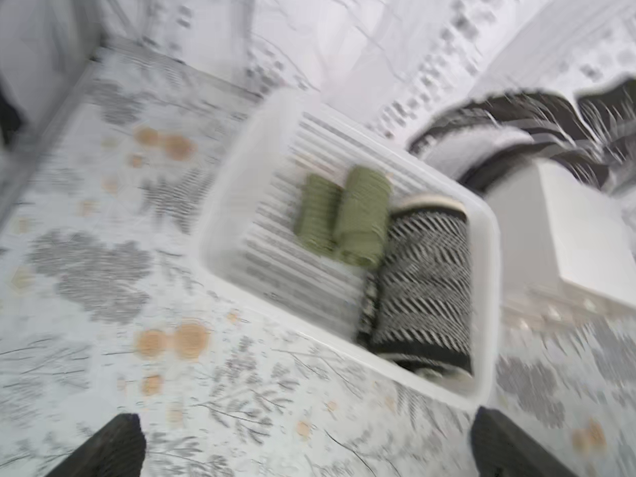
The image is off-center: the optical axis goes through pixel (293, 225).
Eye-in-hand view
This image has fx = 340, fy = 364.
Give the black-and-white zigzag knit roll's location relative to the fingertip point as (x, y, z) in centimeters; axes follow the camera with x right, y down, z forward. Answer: (12.7, 3.7, 28.7)
